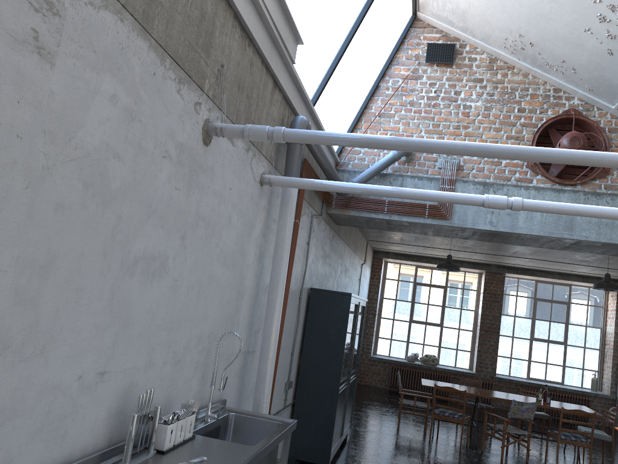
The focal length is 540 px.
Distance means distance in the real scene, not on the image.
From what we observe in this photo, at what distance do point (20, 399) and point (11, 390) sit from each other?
0.25 ft

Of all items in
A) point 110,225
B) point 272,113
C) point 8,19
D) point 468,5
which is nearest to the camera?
point 8,19

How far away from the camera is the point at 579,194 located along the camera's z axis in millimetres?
7190

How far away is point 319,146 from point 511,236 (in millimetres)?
3485

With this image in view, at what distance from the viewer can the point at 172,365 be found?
3391mm

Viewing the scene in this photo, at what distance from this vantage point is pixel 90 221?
239cm

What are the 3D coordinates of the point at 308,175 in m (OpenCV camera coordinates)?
(-0.01, -0.67, 6.31)

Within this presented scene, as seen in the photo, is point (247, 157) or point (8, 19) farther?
point (247, 157)

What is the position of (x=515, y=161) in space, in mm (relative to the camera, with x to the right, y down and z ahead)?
(2898, -997, 7525)

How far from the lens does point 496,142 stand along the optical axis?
7617mm

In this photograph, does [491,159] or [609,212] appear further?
[491,159]

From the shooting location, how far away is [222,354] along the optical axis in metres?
4.26

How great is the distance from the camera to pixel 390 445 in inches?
343

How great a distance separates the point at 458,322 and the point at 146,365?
1410cm

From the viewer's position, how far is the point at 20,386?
2.08m

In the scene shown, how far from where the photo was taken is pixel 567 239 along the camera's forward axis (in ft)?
23.7

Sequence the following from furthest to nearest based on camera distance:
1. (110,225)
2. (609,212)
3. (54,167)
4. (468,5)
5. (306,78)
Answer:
(468,5), (306,78), (609,212), (110,225), (54,167)

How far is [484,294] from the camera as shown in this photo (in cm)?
1518

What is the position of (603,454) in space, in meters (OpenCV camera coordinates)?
(5.44, 4.10, 9.87)

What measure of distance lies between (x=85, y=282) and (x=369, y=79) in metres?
6.14

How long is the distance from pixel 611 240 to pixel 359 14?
4.36 m

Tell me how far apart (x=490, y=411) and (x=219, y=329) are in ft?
28.6
